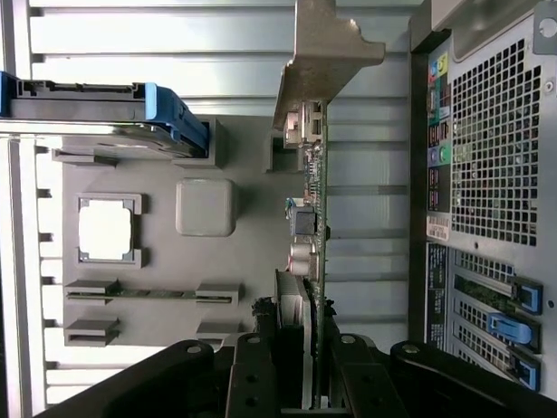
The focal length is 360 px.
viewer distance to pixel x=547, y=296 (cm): 17.6
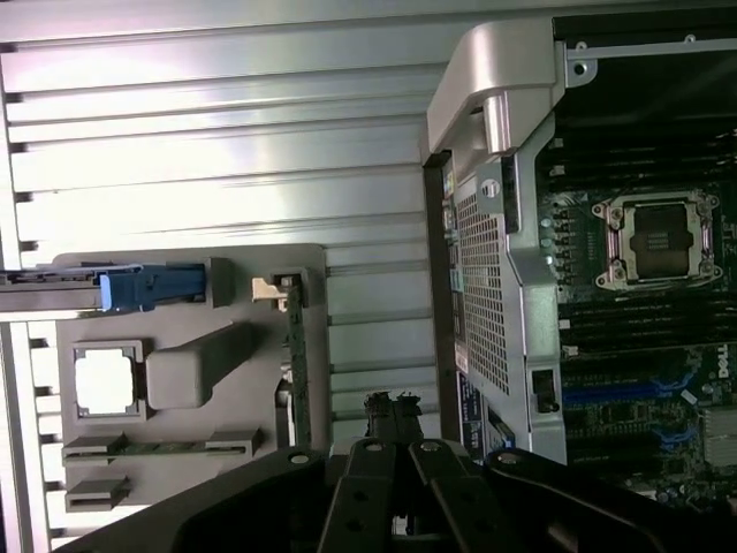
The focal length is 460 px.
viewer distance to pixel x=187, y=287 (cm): 29.6
